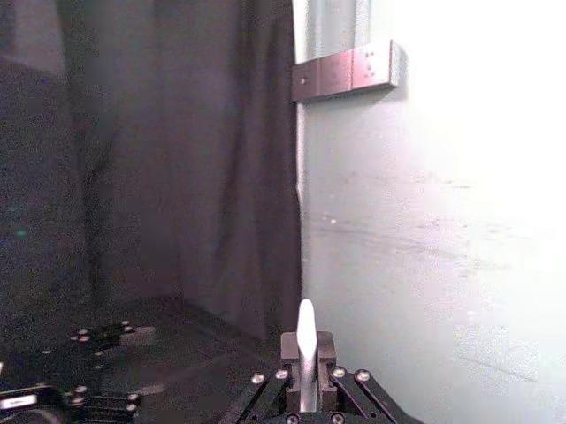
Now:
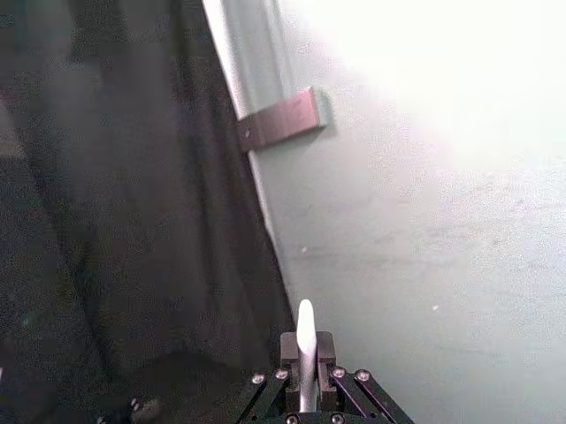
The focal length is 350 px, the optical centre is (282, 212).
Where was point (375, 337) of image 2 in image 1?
[389, 332]
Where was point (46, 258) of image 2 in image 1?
[58, 156]
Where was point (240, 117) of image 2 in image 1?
[299, 61]
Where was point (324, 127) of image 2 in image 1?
[394, 87]
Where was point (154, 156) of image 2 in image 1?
[197, 79]
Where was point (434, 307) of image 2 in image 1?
[471, 313]
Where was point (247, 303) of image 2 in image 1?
[257, 265]
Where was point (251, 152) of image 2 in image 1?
[301, 102]
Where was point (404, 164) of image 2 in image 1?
[479, 144]
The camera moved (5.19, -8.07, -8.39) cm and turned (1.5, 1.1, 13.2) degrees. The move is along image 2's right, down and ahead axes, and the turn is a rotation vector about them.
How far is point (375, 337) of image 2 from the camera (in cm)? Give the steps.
Same point in image 1: (389, 332)
Lens distortion: small
Corrected for the turn = (389, 332) rotated by (-1.5, -1.1, -13.2) degrees = (408, 314)
Disparity in x = 408 - 375 = 33 px
Pixels from centre = 408 - 282 = 126 px
Depth = (focal length * move right - pixels from centre * move ahead) / disparity = (350 * 5.19 - 126 * (-8.39)) / 33 = (1816.5 - (-1057.14)) / 33 = 2873.64 / 33 = 87.1 cm
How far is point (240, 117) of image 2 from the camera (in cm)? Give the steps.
Same point in image 1: (299, 61)
Lens distortion: small
Corrected for the turn = (299, 61) rotated by (-1.5, -1.1, -13.2) degrees = (259, 73)
Disparity in y = 73 - 117 = -44 px
Pixels from centre = 73 - 212 = -139 px
Depth = (focal length * move down - pixels from centre * move ahead) / disparity = (350 * (-8.07) - (-139) * (-8.39)) / (-44) = (-2824.5 - 1166.21) / (-44) = -3990.71 / (-44) = 90.7 cm
